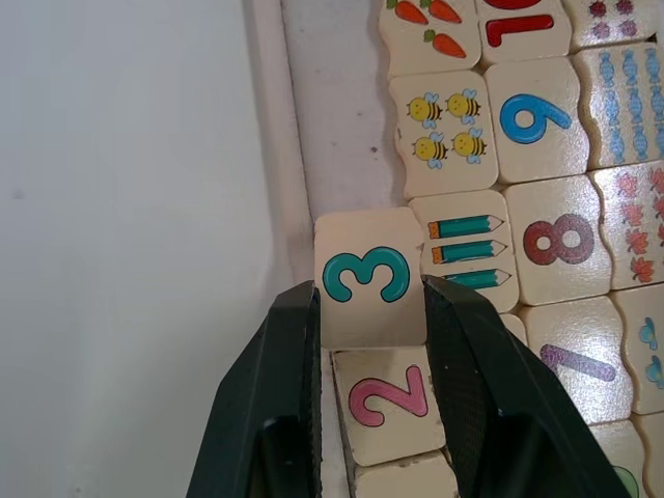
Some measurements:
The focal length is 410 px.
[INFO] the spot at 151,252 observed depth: 11.7 centimetres.
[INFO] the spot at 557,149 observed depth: 11.9 centimetres.
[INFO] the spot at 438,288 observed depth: 8.9 centimetres.
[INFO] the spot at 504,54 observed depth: 12.0 centimetres.
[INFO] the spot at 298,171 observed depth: 11.8 centimetres.
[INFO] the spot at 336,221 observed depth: 10.1 centimetres.
